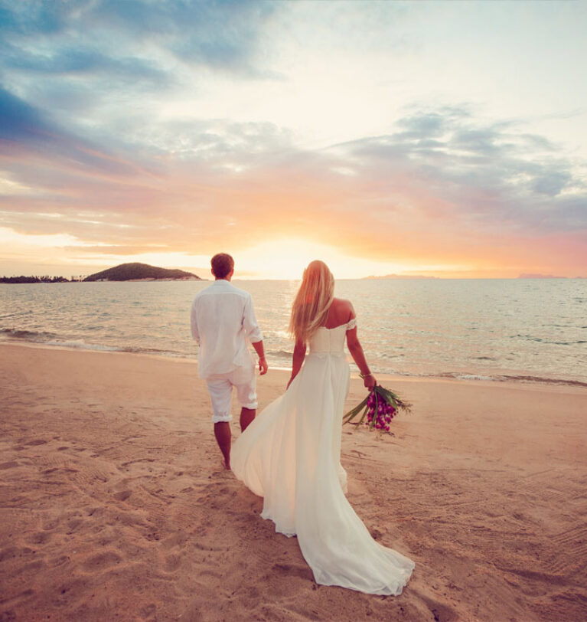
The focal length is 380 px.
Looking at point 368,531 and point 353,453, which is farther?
point 353,453

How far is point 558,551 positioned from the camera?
3.54 metres

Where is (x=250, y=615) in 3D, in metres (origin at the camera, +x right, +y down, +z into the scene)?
(-0.30, 2.13, 2.68)

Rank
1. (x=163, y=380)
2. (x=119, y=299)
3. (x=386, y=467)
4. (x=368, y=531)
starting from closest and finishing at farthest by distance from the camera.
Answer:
1. (x=368, y=531)
2. (x=386, y=467)
3. (x=163, y=380)
4. (x=119, y=299)

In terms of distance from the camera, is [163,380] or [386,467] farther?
[163,380]

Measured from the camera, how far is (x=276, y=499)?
3.77 metres

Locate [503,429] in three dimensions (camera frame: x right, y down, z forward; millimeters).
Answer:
(3897, 2190, 7086)

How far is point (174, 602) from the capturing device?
2789 millimetres

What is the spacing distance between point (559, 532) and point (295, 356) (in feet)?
10.4

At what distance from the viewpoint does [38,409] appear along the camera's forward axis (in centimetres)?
707

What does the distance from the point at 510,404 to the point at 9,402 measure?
10.6 meters

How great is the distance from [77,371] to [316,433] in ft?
31.3

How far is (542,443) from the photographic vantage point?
6.37 meters

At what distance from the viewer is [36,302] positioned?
5738 cm

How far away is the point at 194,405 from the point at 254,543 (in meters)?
4.86

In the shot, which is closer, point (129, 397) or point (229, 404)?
point (229, 404)

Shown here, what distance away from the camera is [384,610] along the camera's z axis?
277 cm

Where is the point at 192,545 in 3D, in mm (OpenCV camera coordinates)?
(-907, 2099, 3436)

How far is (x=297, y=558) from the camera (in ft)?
10.8

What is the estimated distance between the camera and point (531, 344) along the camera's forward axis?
2206cm

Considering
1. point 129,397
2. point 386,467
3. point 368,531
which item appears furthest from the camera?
point 129,397

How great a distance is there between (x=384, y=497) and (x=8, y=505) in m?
3.99

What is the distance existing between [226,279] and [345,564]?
309 centimetres
